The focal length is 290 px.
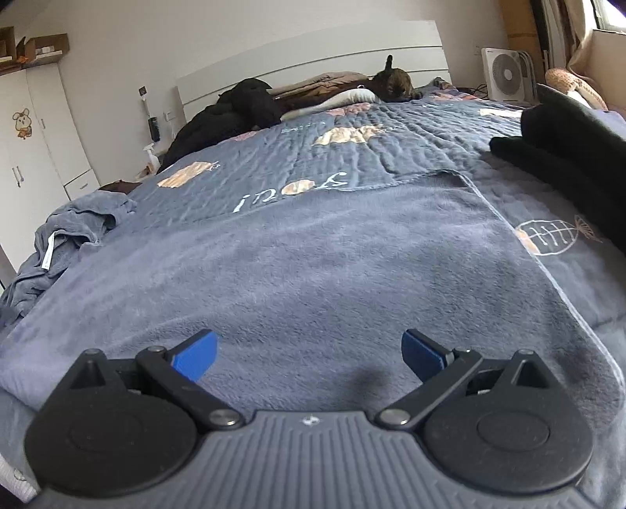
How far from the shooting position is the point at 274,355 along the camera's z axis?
17.2 cm

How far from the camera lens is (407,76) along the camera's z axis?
3.877 feet

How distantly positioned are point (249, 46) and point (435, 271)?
186.6 centimetres

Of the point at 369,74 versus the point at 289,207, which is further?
the point at 369,74

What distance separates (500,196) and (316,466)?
35.1 cm

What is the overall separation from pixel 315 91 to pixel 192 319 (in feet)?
4.535

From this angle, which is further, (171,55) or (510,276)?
(171,55)

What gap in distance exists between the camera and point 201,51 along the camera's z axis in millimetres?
1420

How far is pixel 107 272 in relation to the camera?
1.118 feet

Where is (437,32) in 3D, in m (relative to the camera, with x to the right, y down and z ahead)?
(0.760, -1.389, 1.215)

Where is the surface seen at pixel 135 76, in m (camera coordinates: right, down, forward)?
(-1.269, -1.353, 1.497)

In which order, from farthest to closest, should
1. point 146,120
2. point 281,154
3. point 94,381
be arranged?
point 146,120 → point 281,154 → point 94,381

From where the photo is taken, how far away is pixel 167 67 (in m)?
1.478

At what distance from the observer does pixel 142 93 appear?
1576 millimetres

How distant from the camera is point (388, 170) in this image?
0.451 metres

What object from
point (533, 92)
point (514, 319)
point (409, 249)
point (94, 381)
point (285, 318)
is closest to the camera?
point (94, 381)

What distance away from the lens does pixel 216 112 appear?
1.326 meters

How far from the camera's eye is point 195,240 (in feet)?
1.116

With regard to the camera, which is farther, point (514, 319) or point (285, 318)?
point (285, 318)

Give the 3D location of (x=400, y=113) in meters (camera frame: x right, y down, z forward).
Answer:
(0.305, -0.513, 0.870)

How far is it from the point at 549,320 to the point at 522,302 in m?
0.022

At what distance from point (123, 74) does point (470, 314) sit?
245.0 cm

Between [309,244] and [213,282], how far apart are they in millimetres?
93
